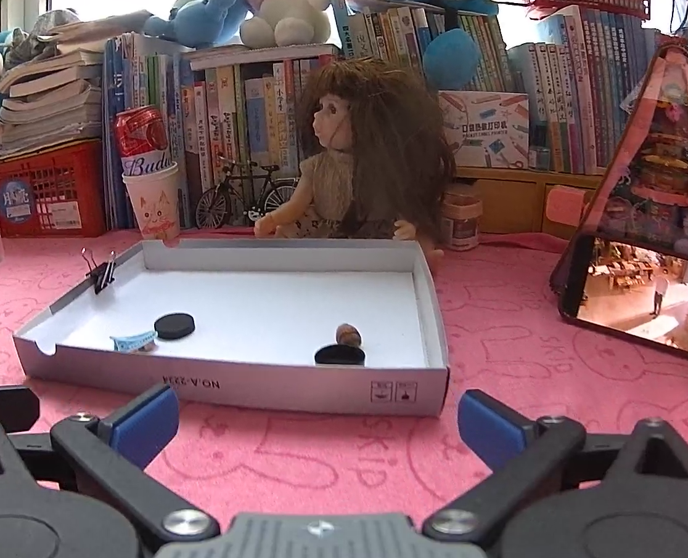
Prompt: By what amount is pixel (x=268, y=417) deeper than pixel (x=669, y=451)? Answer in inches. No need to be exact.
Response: Approximately 8 in.

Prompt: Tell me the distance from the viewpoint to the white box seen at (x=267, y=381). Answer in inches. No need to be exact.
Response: Approximately 10 in.

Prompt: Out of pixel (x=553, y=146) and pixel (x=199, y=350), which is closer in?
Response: Pixel (x=199, y=350).

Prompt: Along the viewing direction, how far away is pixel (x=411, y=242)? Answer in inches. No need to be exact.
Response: Approximately 18 in.

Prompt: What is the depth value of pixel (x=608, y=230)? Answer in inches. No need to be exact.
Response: Approximately 14 in.

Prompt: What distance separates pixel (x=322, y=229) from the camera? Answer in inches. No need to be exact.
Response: Approximately 21 in.

